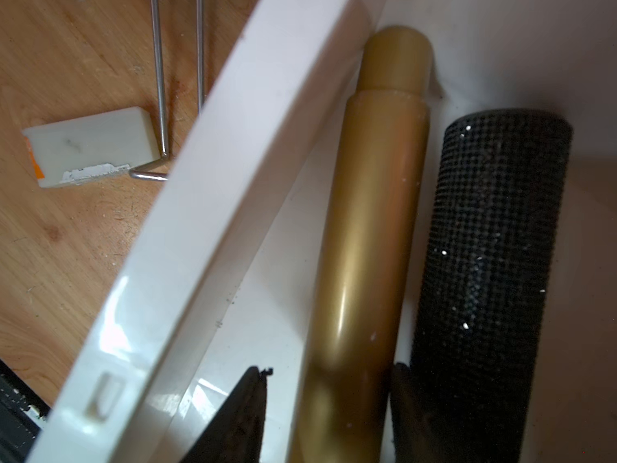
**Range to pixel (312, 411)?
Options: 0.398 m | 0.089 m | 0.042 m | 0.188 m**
0.089 m

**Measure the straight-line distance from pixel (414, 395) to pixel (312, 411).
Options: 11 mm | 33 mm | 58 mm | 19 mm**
33 mm

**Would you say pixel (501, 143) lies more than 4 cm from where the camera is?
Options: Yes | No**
Yes

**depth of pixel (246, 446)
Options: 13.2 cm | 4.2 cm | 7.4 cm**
7.4 cm

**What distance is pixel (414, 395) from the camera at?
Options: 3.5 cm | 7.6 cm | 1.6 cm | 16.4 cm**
7.6 cm

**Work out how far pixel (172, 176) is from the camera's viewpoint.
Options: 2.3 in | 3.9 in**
2.3 in

